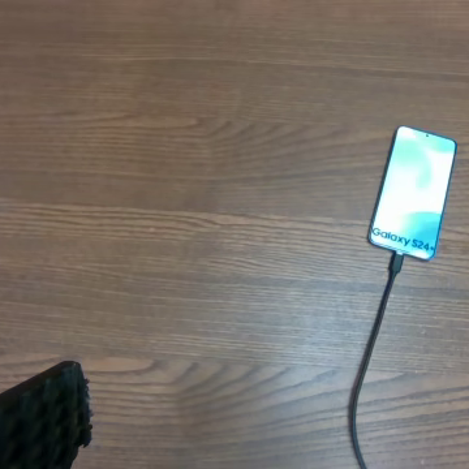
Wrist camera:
Is the phone at pixel (404, 229) rightward of where the gripper currently is? Answer yes or no.
=> Yes.
By how much should the gripper move forward to bring its tips level with the phone at pixel (404, 229)? Round it.
=> 36 centimeters.
